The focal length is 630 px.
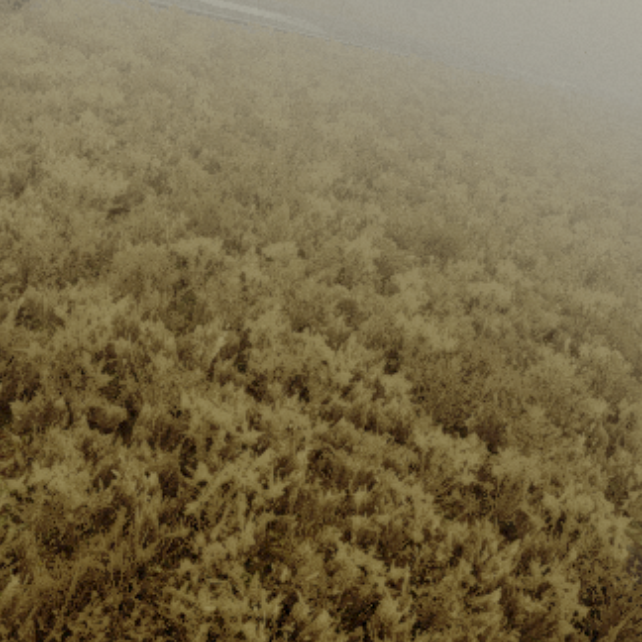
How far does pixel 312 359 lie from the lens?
568 centimetres

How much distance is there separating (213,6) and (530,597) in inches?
868

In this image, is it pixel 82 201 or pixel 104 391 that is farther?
pixel 82 201

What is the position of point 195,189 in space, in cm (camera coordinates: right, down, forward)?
(-160, -175, 833)

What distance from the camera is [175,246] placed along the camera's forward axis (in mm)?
6753

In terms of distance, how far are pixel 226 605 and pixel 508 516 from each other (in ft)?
8.85

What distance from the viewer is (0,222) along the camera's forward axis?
657 centimetres

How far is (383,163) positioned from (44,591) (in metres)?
9.58

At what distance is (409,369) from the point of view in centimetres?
602

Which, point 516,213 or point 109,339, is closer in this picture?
point 109,339

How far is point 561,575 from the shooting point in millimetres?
4477

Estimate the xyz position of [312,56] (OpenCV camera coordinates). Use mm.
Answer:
(-284, -8180, 18662)

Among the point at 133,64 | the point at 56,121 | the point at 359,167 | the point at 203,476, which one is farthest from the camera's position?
the point at 133,64

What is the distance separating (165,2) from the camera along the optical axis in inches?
768

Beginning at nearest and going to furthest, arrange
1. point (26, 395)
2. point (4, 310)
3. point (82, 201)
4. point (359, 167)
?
1. point (26, 395)
2. point (4, 310)
3. point (82, 201)
4. point (359, 167)

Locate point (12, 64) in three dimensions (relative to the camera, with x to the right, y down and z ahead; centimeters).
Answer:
(-458, -390, 967)

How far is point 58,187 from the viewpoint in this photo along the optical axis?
726 centimetres

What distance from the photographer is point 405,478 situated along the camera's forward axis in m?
4.78

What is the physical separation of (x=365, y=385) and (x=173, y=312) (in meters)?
1.93

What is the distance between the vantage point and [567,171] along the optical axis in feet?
50.3

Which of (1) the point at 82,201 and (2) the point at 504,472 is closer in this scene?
(2) the point at 504,472
